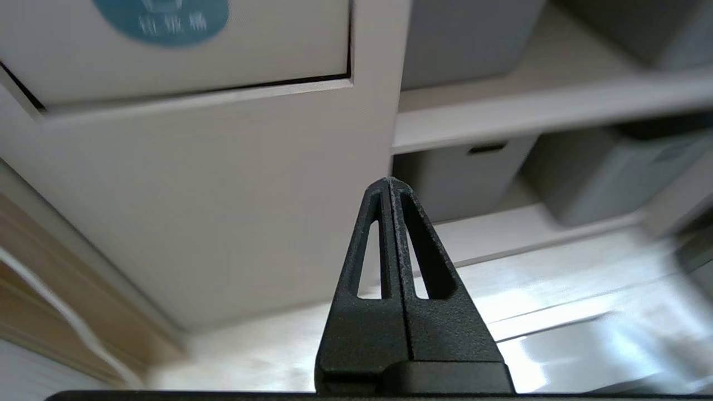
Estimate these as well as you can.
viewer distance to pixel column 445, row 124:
53 cm.
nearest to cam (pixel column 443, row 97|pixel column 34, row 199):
Pixel column 34, row 199.
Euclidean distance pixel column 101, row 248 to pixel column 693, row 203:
115 cm.
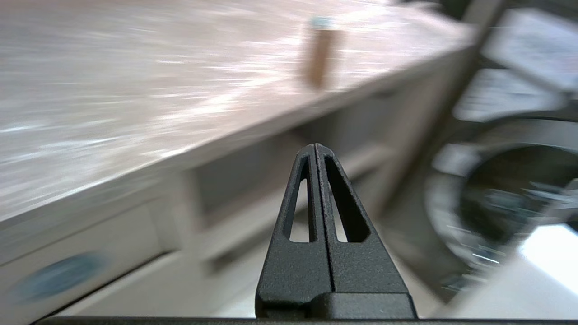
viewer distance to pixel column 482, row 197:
86 cm.
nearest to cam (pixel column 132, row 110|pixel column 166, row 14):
Pixel column 132, row 110.
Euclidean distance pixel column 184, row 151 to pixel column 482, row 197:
85 cm.
